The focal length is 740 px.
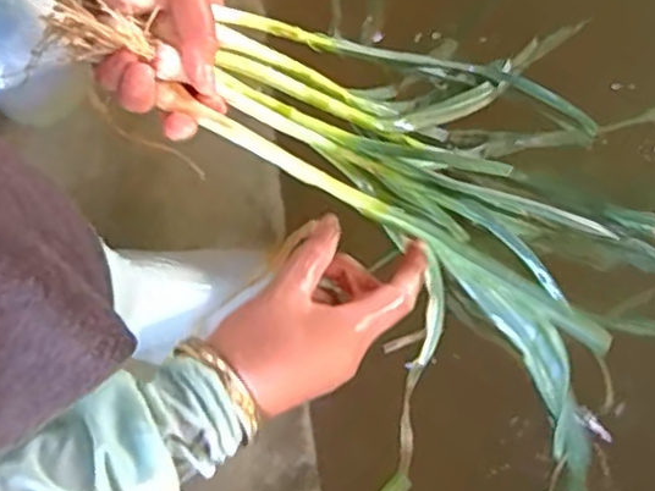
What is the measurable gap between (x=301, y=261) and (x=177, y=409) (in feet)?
0.325

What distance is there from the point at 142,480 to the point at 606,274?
0.368 metres

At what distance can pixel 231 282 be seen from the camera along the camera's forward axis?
0.543 m

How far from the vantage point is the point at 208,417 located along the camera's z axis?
366 mm

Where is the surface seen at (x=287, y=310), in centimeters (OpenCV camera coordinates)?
(-1.9, 3.3, 38.7)

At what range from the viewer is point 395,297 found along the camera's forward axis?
1.352ft

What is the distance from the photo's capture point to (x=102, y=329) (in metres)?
0.269

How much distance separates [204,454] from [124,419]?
0.042 m

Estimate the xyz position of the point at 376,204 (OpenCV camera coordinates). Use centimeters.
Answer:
(3.0, -2.4, 41.8)

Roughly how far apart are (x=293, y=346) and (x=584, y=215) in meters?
0.265

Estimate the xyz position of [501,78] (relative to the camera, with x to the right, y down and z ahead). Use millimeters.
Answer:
(132, -125, 535)

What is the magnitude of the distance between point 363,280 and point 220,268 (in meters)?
0.152

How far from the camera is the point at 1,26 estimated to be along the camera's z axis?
0.541 metres

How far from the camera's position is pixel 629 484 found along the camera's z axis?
0.598m

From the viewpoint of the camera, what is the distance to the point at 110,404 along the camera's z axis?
36.3cm

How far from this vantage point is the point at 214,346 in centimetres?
38.3

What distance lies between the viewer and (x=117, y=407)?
1.188ft
